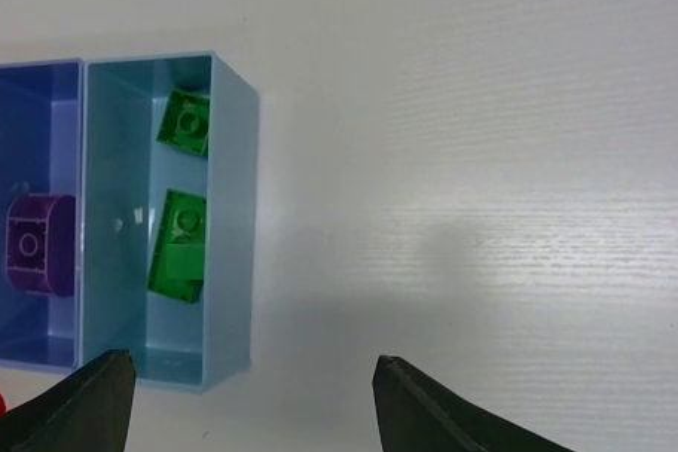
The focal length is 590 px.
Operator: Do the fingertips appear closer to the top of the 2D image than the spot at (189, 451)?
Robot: yes
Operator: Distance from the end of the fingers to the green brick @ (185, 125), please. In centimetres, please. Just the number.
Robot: 23.0
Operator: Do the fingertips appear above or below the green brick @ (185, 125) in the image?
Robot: below
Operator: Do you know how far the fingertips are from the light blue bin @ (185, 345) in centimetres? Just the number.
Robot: 22.4
